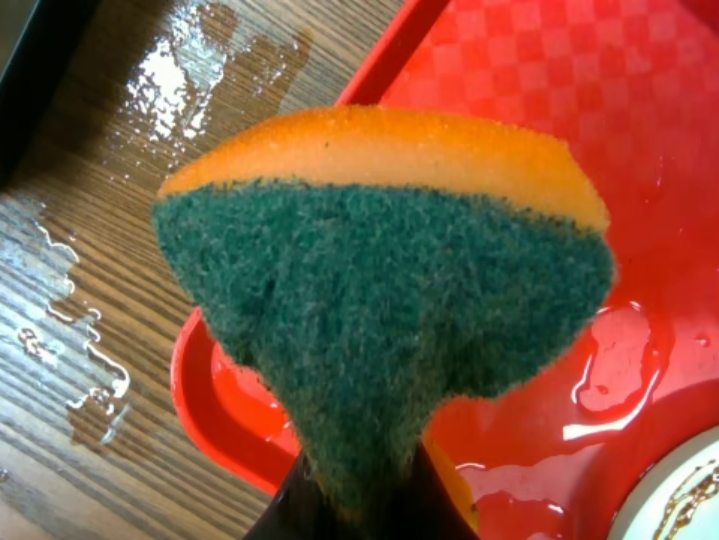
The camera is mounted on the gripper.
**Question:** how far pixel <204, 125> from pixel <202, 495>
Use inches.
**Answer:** around 6.8 in

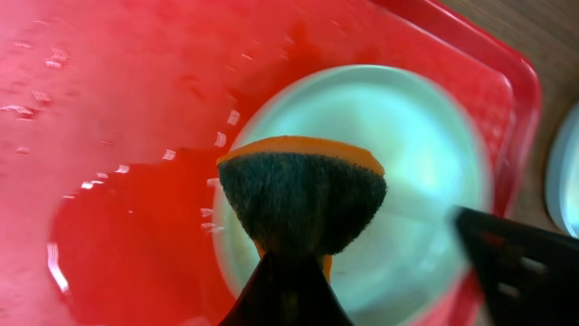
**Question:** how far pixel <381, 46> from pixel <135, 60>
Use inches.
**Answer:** around 6.3 in

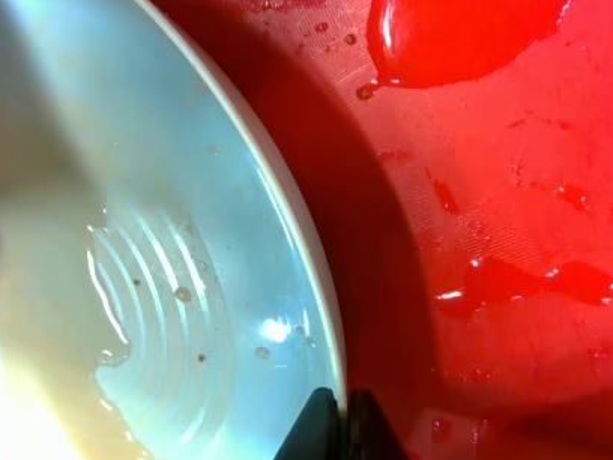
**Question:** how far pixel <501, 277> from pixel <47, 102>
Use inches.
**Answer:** around 4.2 in

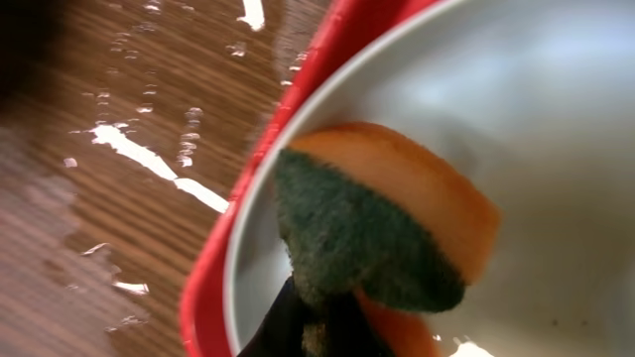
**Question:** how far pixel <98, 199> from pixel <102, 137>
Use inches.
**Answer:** around 1.0 in

